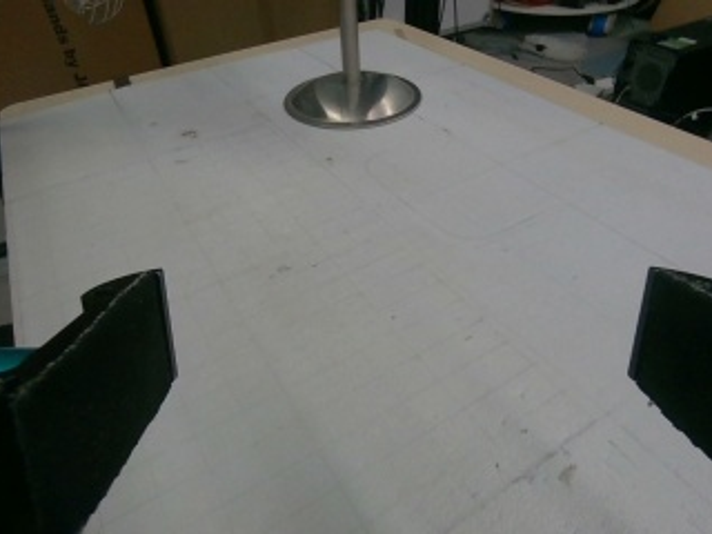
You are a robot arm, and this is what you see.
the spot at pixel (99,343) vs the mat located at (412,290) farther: The mat located at (412,290)
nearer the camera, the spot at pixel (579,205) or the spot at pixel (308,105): The spot at pixel (579,205)
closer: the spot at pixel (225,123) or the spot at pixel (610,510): The spot at pixel (610,510)
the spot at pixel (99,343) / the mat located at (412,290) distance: 10 inches
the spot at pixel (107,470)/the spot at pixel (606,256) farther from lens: The spot at pixel (606,256)
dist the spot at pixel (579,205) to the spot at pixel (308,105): 11 inches
